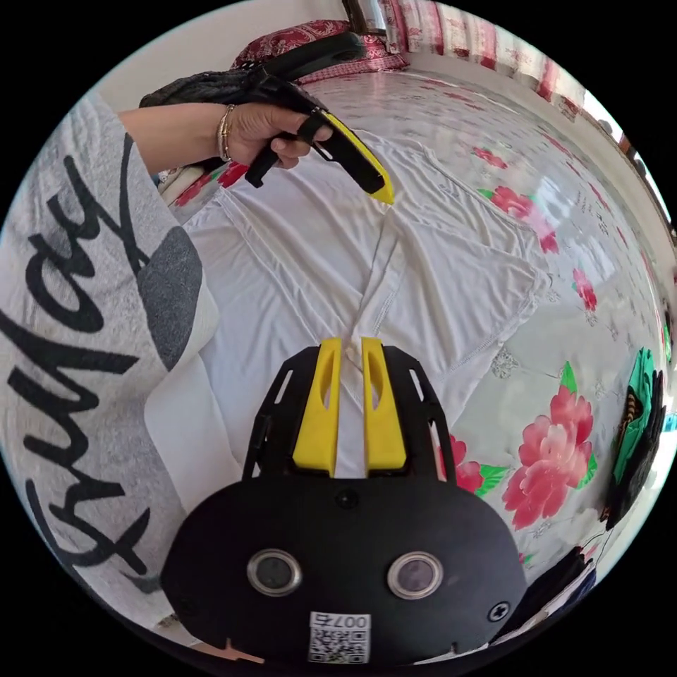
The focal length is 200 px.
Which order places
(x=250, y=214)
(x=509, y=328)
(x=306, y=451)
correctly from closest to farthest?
(x=306, y=451) < (x=509, y=328) < (x=250, y=214)

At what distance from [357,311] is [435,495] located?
17.9 cm

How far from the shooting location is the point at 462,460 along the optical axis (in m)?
0.164

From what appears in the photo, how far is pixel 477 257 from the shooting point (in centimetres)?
19.2

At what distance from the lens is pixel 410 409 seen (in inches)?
2.91

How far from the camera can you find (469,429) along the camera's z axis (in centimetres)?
16.8

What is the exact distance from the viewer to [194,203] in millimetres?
311

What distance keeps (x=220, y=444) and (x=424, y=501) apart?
0.245 m

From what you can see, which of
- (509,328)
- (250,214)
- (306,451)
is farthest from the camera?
(250,214)

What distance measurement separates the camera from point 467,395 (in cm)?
17.4

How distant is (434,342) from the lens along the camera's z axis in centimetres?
18.6

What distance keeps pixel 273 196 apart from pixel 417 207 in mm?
221

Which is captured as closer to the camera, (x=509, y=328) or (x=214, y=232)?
(x=509, y=328)

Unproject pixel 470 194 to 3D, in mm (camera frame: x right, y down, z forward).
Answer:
(200, -234, 208)

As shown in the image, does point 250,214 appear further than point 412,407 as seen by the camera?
Yes

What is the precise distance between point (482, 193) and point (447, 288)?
21.4cm

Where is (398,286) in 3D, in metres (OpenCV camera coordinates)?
(0.063, -0.066, 0.200)

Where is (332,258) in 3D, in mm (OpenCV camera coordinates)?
(-9, -104, 217)

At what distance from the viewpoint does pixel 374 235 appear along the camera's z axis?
0.704 feet

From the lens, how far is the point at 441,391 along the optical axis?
0.587 ft

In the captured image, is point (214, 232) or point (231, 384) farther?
point (214, 232)

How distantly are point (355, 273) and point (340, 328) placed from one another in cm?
6.5

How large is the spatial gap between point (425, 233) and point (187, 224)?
43.5cm
